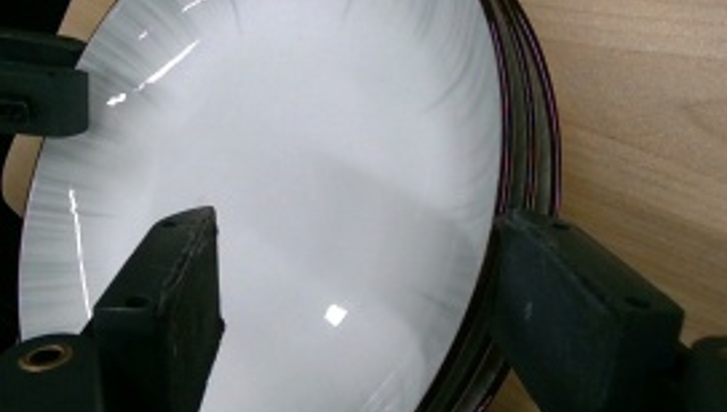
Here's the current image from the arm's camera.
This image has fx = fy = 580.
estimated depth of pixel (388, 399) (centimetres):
13.1
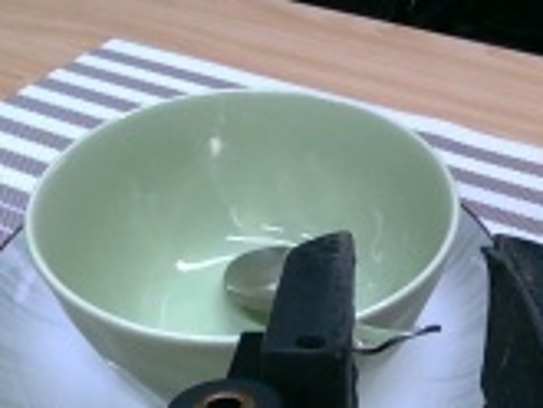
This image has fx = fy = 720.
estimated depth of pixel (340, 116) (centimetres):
24.8
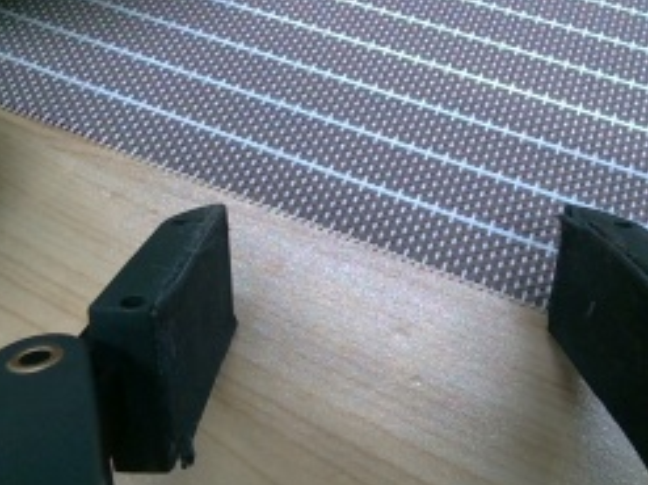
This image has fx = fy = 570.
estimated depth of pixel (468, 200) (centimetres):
11.8
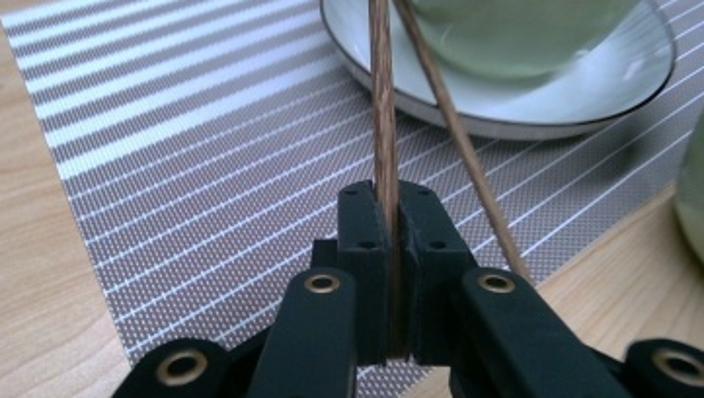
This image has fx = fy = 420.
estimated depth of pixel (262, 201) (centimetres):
18.3
